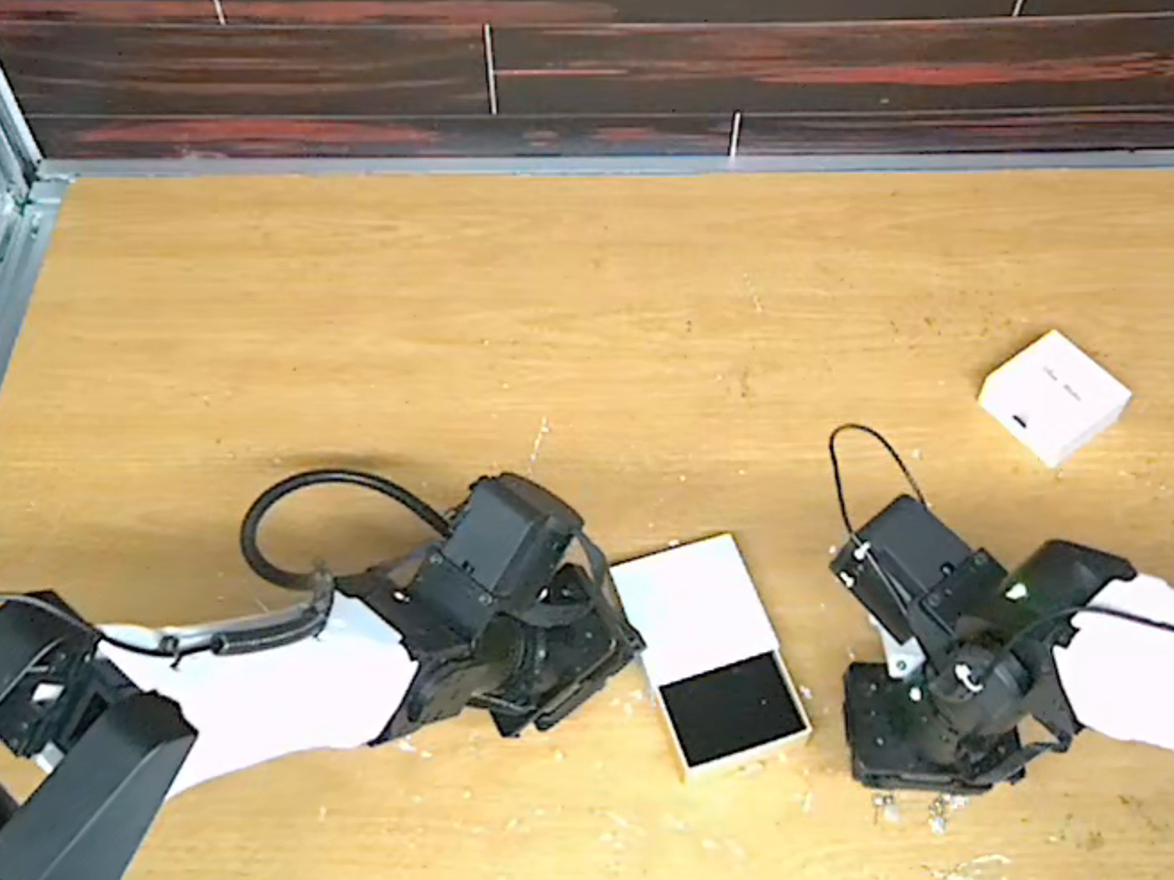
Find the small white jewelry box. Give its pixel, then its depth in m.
(1053, 400), 1.030 m
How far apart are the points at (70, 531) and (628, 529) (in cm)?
42.2
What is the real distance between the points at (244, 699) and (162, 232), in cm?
73.9
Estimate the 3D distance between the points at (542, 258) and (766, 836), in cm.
51.7
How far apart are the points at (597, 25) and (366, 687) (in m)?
0.640
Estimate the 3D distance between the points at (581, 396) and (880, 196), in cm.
35.6
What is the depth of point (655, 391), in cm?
107.0
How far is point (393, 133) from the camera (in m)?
1.231
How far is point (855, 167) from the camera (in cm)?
123.1
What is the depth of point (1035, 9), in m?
1.104
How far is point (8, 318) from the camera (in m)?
1.145
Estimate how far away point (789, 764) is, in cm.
87.9
